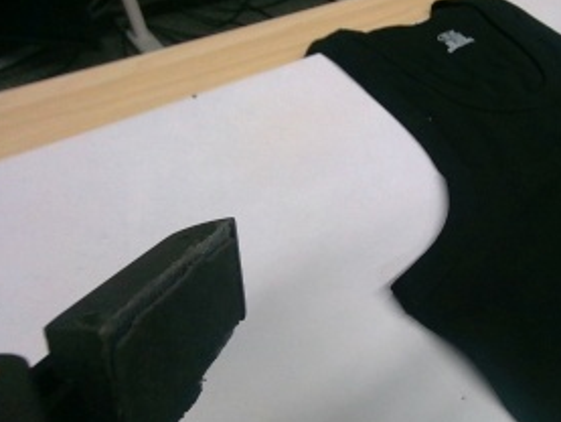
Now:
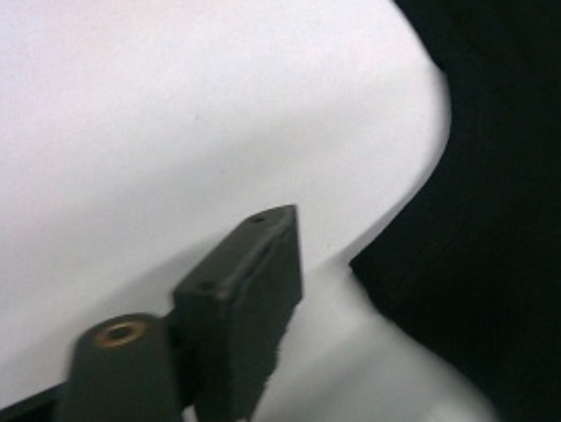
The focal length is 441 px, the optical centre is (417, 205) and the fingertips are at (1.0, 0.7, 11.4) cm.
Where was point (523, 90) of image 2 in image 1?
[496, 185]
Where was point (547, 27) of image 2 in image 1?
[515, 142]
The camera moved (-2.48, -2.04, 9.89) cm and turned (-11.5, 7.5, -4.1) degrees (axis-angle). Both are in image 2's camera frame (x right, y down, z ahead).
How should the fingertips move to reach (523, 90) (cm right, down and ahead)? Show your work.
Match in image 1: (496, 185)
Lens distortion: small
Corrected for the turn = (496, 185) rotated by (11.5, -7.5, 4.1) degrees = (443, 99)
Disparity in x = 443 − 523 = -80 px
Pixels from centre = 443 − 417 = 26 px
Depth = (focal length × move right − pixels from centre × move ahead) / disparity = (441 × (-2.48) − 26 × 9.89) / (-80) = (-1093.68 − 257.14) / (-80) = -1350.82 / (-80) = 16.9 cm
Right of the camera = (x − centre x) × depth / focal length = (523 − 417) × 16.9 / 441 = 4.1 cm
Down from the camera = (y − centre y) × depth / focal length = (90 − 205) × 16.9 / 441 = -4.4 cm
From the fingertips = (right, down, depth) − fingertips = (4.1, -4.4, 16.9) − (1.0, 0.7, 11.4) = (3.1, -5.1, 5.5) cm
Between the fingers? no
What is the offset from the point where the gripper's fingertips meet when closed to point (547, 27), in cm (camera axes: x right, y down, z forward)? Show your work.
Match in image 1: (515, 142)
Lens distortion: small
Corrected for the turn = (515, 142) rotated by (11.5, -7.5, 4.1) degrees = (467, 56)
Disparity in x = 467 − 547 = -80 px
Pixels from centre = 467 − 417 = 50 px
Depth = (focal length × move right − pixels from centre × move ahead) / disparity = (441 × (-2.48) − 50 × 9.89) / (-80) = (-1093.68 − 494.5) / (-80) = -1588.18 / (-80) = 19.9 cm
Right of the camera = (x − centre x) × depth / focal length = (547 − 417) × 19.9 / 441 = 5.9 cm
Down from the camera = (y − centre y) × depth / focal length = (27 − 205) × 19.9 / 441 = -8.0 cm
From the fingertips = (right, down, depth) − fingertips = (5.9, -8.0, 19.9) − (1.0, 0.7, 11.4) = (4.9, -8.7, 8.5) cm
Between the fingers? no
